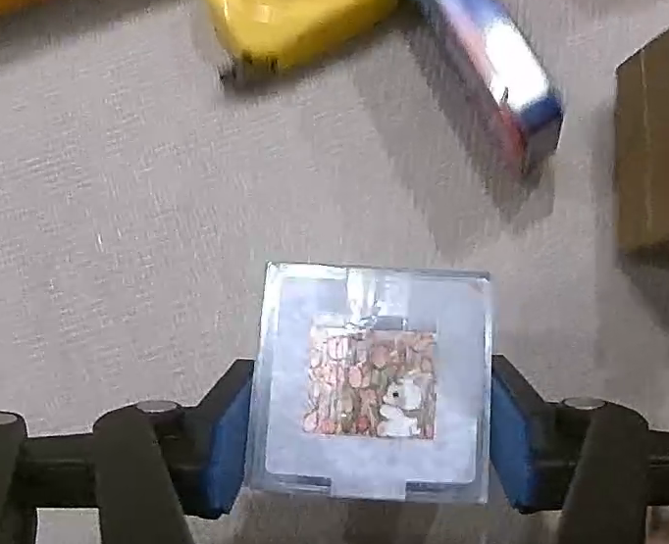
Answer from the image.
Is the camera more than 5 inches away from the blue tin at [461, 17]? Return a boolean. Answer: true
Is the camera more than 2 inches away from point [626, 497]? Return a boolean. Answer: true
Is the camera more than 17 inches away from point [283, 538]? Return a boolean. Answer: false
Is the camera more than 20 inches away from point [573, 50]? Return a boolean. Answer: false
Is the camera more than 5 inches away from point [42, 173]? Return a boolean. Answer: true
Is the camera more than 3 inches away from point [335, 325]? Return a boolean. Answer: true
